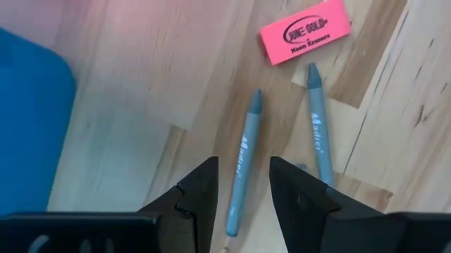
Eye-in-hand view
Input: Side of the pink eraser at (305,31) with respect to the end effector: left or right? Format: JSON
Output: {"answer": "right"}
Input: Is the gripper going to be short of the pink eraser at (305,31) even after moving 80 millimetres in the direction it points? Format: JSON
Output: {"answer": false}
